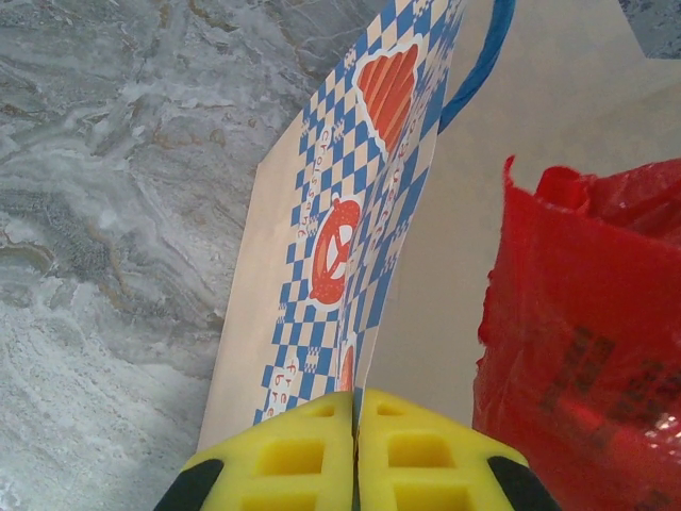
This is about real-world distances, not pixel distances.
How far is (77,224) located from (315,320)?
22.6 cm

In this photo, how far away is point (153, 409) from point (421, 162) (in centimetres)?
29.0

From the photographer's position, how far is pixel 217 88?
0.360 meters

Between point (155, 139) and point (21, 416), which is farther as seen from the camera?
point (155, 139)

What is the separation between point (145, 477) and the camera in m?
0.290

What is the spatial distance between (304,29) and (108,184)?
0.777 ft

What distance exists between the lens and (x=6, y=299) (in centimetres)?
27.6

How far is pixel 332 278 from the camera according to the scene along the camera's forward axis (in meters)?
0.169

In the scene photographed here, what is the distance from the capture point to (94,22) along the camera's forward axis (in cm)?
32.8

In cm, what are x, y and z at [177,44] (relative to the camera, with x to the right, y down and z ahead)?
(-14.4, -18.0, 35.2)

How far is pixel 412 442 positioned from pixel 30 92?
0.368 meters

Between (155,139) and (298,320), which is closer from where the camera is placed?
(298,320)

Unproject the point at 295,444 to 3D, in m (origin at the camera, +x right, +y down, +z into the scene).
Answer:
(-0.009, 0.032, 0.070)

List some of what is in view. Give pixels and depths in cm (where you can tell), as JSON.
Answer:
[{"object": "paper bag", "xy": [319, 245], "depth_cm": 18.5}, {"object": "blue cord handle", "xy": [479, 64]}]

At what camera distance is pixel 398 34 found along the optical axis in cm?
14.8

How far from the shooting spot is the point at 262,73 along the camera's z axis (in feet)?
1.243

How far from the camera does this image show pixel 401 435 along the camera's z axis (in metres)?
0.070

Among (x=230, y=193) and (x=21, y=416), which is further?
(x=230, y=193)
